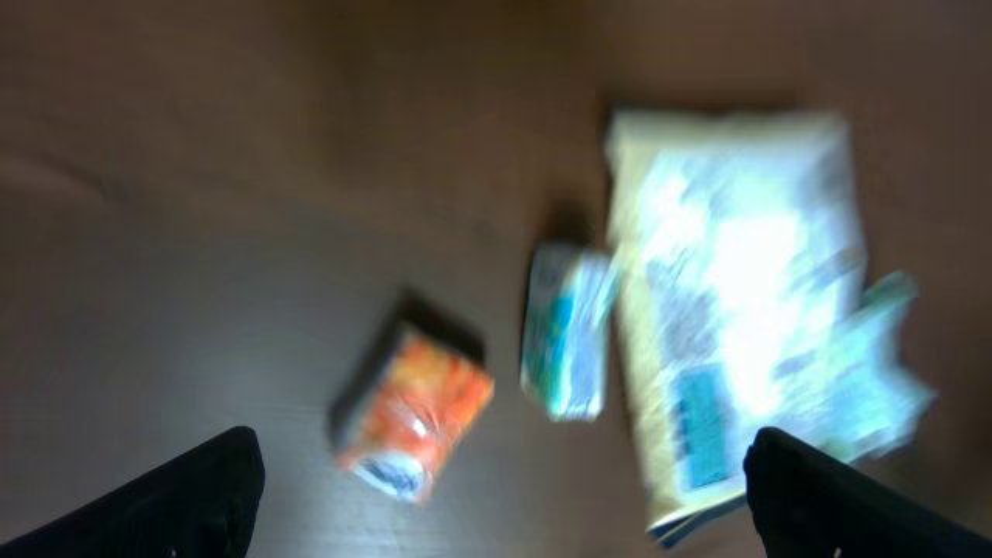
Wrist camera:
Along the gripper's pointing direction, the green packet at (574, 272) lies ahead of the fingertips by 134 mm.
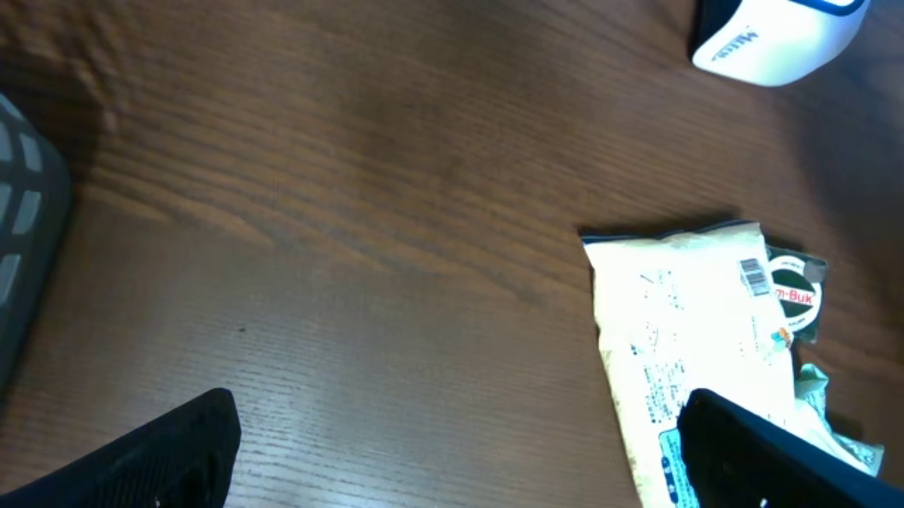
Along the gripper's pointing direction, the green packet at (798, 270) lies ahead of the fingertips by 224 mm.
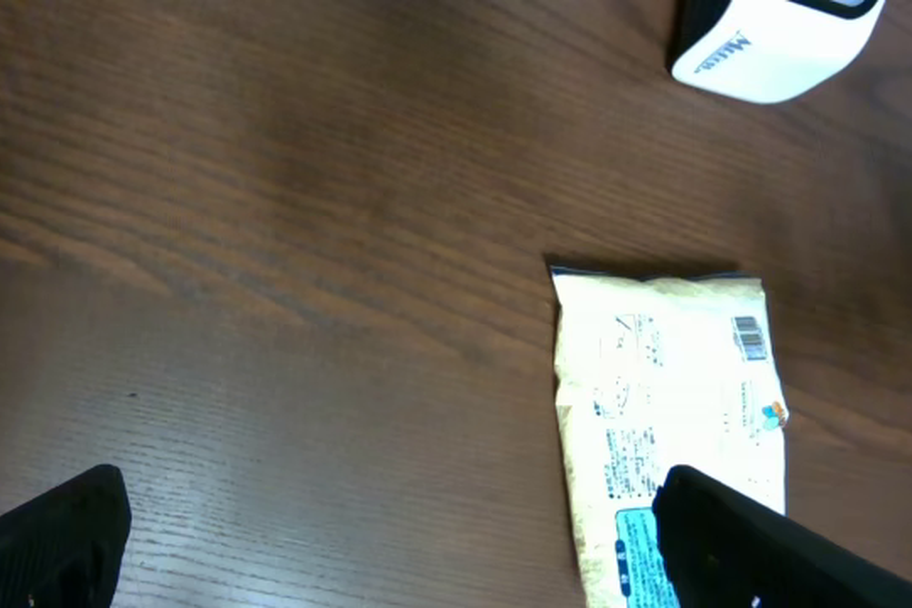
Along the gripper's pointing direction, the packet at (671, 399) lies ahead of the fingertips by 176 mm.
